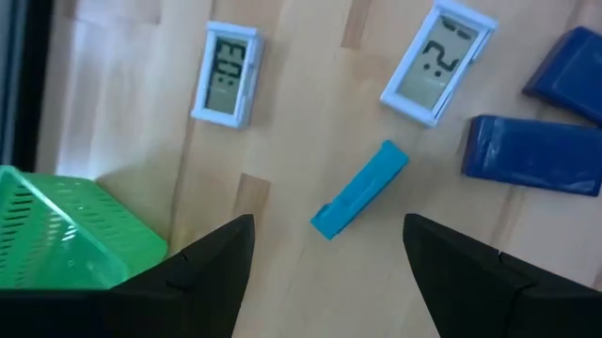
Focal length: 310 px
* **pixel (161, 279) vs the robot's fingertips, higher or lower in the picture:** Lower.
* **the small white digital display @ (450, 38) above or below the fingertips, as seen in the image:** Above.
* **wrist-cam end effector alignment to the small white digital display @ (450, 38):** Right 7 cm, up 7 cm.
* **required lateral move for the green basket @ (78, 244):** Left.
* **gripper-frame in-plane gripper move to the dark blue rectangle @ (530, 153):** Right 11 cm, up 1 cm.
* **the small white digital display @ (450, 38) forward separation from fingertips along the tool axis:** 8 cm.
